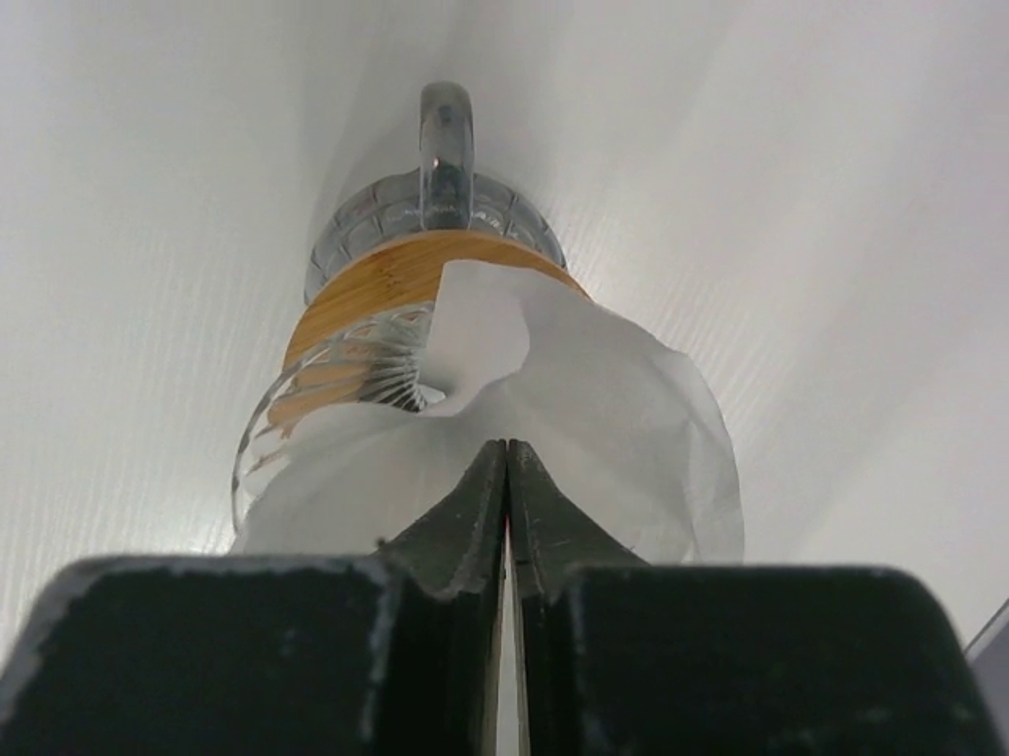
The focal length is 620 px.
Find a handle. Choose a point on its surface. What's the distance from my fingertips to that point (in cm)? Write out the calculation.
Where the fingertips would meet: pixel (506, 451), depth ≈ 14.9 cm
Handle: pixel (453, 129), depth ≈ 18.0 cm
Forward = object depth − fingertip depth = 18.0 − 14.9 = 3.1 cm
Right of the fingertips ≈ -1.6 cm
Down from the fingertips ≈ -9.1 cm
Straight-line distance = √(forward² + right² + down²) = √(3.1² + (-1.6)² + (-9.1)²) = 9.7 cm
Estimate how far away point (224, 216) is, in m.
0.250
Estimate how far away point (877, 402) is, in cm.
32.4
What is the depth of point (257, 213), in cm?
25.1
